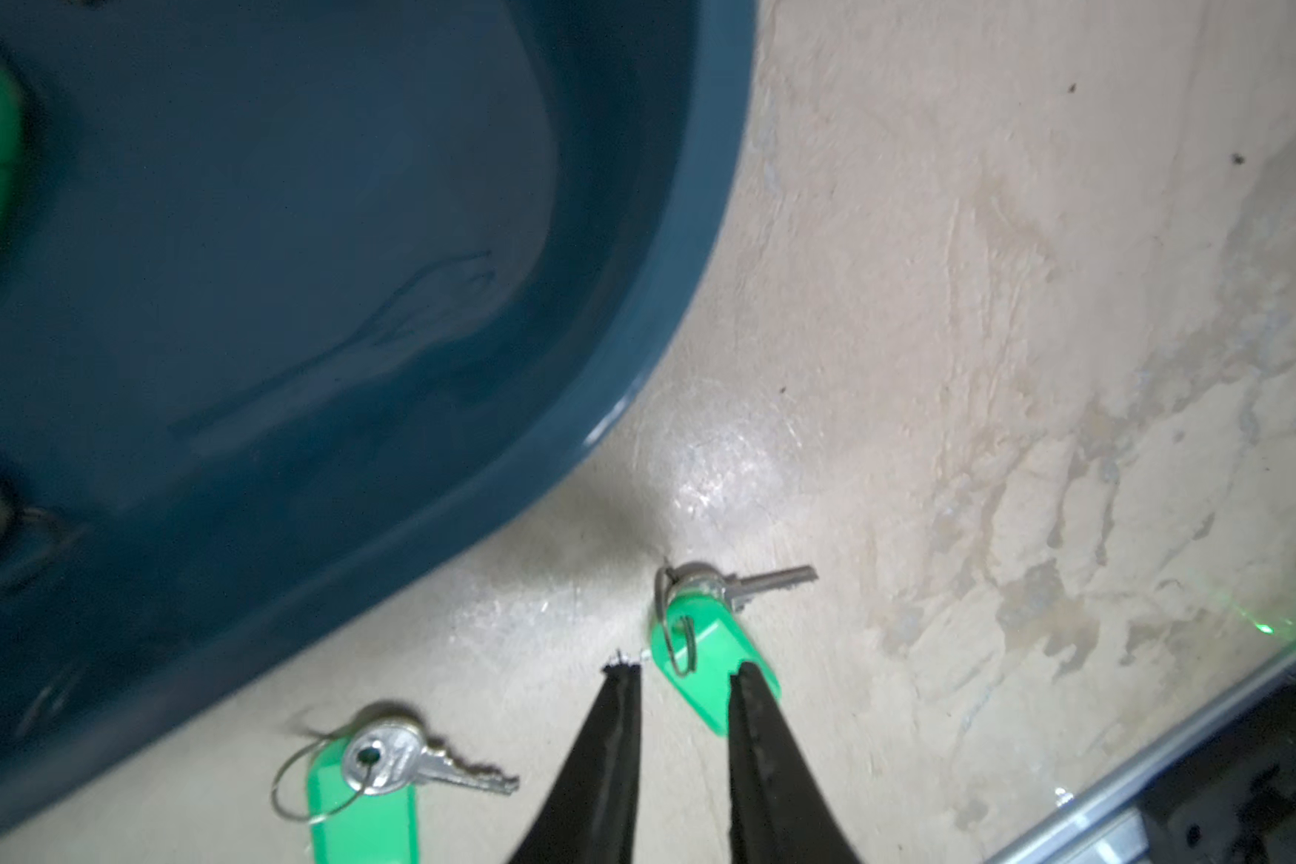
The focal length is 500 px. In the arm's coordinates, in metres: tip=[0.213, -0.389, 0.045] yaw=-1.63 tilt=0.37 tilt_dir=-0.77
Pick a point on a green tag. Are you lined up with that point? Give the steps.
Green tag: at (723, 646)
Going straight down, the gripper lands at: (667, 619)
Offset right in the image ~ 0.014 m
Offset up in the image ~ -0.009 m
Image right, in the arm's axes = (cos(yaw), sin(yaw)) = (cos(-1.63), sin(-1.63)) = (-0.059, -0.998)
Image up, in the arm's axes = (-sin(yaw), cos(yaw)) = (0.998, -0.059)
Move = offset right * image right + offset up * image up = 0.014 * (-0.059, -0.998) + (-0.009) * (0.998, -0.059) = (-0.010, -0.013) m
New position = tip + move = (0.213, -0.389) + (-0.010, -0.013) = (0.203, -0.402) m
Length of the move = sqrt((-0.010)**2 + (-0.013)**2) = 0.016 m
Lined up (within 0.02 m)? 0.016 < 0.02, so yes
